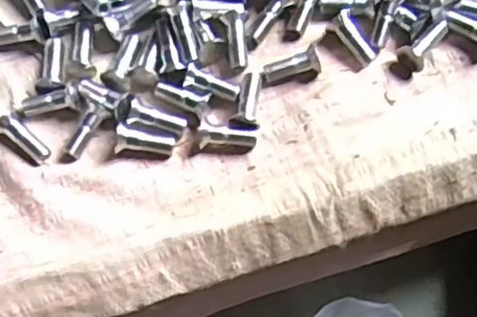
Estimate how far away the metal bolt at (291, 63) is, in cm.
40.7
